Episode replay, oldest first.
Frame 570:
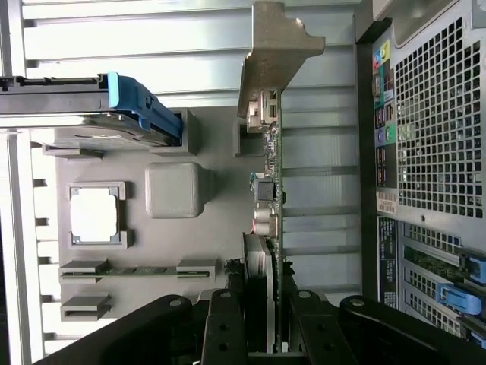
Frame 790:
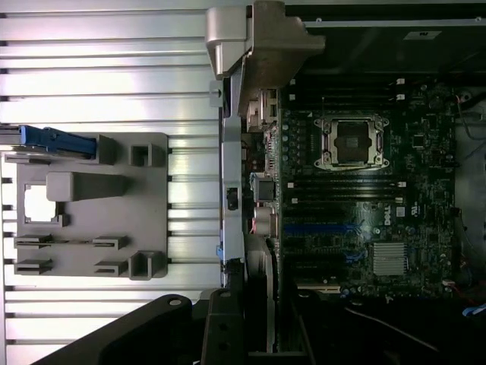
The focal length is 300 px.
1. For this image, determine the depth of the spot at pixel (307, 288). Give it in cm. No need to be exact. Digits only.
40
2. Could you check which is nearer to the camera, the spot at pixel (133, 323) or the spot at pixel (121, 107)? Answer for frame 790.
spot at pixel (133, 323)
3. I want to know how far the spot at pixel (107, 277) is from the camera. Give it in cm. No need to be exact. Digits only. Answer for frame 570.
27
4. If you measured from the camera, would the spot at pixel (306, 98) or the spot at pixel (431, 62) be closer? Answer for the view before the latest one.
spot at pixel (431, 62)
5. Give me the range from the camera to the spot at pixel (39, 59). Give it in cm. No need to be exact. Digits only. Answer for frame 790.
43
